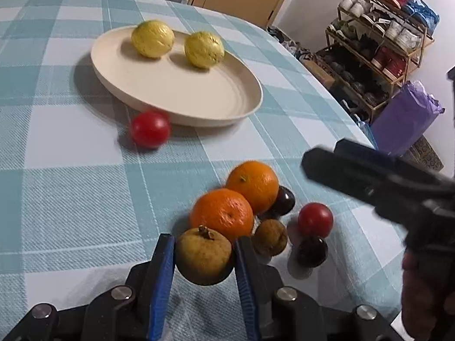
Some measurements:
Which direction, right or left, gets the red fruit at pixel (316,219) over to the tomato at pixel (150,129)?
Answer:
left
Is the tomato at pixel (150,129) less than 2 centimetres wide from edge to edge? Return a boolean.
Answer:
false
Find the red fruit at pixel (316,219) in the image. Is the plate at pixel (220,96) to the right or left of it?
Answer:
left
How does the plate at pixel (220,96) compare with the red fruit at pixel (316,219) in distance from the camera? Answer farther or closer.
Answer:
farther
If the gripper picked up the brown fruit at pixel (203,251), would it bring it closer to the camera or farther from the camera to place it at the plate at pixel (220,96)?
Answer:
farther
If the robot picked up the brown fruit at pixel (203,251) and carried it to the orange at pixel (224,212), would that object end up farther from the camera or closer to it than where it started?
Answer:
farther
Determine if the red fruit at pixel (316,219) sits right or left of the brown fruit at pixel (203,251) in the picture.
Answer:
right
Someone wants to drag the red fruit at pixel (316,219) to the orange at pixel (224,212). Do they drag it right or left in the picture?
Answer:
left
